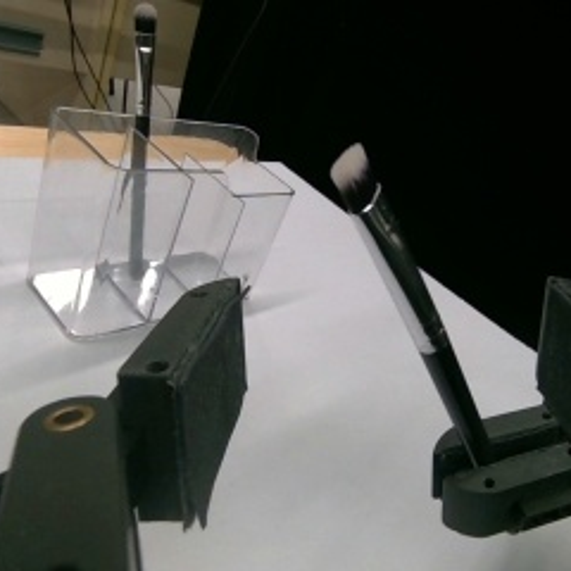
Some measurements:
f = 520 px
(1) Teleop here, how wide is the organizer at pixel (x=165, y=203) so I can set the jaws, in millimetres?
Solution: 131 mm
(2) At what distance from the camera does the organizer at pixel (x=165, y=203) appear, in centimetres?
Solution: 24.8 cm
